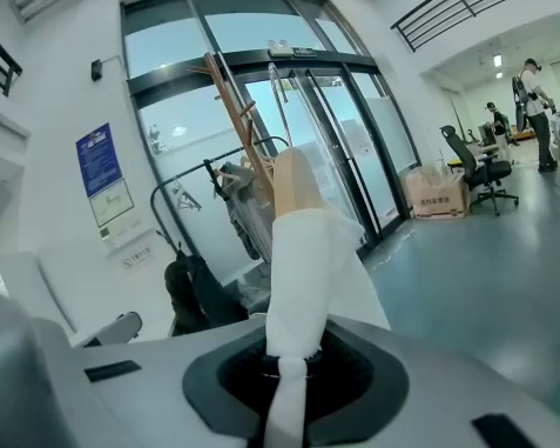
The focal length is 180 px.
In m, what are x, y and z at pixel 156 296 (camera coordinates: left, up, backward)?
(0.847, -0.488, -1.057)

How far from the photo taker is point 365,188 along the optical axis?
1.95 metres

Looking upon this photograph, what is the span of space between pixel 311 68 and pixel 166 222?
2.37 m

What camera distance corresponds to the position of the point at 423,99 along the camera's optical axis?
7.024 feet

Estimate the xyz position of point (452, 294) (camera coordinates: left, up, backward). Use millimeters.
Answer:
(-1287, -546, -929)

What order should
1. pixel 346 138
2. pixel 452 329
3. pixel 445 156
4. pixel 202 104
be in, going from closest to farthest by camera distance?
pixel 452 329
pixel 202 104
pixel 346 138
pixel 445 156

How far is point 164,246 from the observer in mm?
1081

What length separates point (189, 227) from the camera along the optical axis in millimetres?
1438

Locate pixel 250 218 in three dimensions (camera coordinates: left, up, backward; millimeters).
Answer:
(199, 39, -1202)

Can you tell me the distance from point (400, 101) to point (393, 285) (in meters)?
2.96

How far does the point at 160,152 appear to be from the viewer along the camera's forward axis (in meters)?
1.36

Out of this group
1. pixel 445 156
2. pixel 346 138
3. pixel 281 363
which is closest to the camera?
pixel 281 363

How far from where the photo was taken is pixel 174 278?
0.98 m

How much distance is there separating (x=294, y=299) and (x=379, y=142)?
8.855 feet

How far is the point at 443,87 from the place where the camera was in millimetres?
2497

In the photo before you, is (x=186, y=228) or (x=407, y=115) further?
(x=407, y=115)

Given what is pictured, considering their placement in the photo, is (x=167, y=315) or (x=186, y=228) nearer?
(x=167, y=315)

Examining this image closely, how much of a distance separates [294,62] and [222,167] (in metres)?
1.76

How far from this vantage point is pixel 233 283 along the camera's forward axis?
5.129 feet

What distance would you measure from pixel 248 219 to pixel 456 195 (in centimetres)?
232.5

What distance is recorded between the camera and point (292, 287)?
0.08m

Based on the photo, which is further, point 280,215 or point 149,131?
point 149,131

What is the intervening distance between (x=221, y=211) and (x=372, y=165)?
1.94 m
